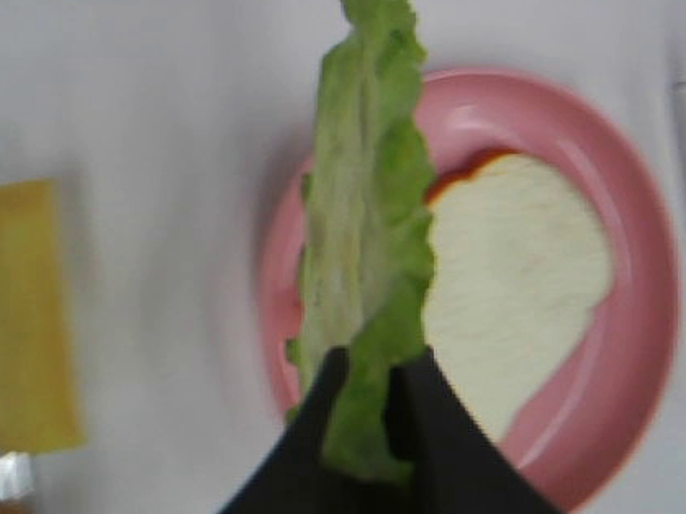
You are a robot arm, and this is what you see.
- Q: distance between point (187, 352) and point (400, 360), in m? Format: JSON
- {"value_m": 0.255}
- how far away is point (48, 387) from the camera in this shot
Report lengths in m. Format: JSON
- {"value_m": 0.271}
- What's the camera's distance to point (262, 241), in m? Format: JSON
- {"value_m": 0.359}
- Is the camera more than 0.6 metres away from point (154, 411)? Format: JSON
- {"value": false}
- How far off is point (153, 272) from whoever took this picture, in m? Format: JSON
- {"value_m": 0.345}
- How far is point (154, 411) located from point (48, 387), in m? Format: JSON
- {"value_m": 0.080}
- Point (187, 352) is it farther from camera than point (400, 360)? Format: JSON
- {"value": true}
